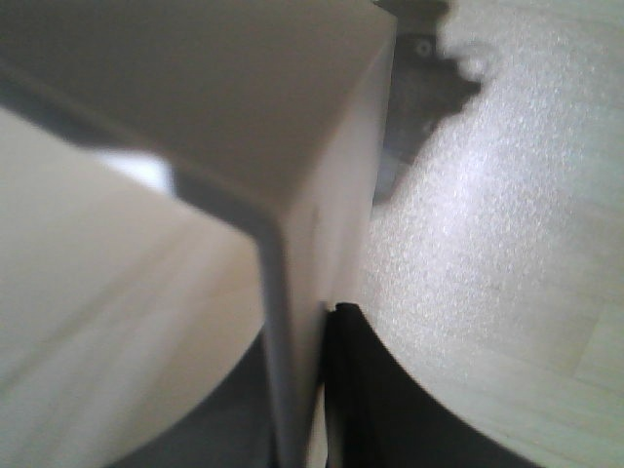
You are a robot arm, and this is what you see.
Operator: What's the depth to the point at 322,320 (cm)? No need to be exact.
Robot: Approximately 10 centimetres
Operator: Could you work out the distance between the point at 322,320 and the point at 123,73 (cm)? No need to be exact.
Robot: Approximately 6 centimetres
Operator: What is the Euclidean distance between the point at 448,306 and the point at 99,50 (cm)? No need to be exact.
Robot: Approximately 62 centimetres
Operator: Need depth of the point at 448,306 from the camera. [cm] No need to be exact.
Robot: Approximately 63 centimetres
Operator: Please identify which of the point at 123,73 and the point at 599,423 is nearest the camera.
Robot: The point at 123,73
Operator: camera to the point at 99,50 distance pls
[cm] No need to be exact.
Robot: Approximately 7 centimetres
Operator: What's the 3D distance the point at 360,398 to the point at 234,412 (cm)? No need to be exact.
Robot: Approximately 2 centimetres
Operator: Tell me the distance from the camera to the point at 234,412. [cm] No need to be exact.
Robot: Approximately 7 centimetres
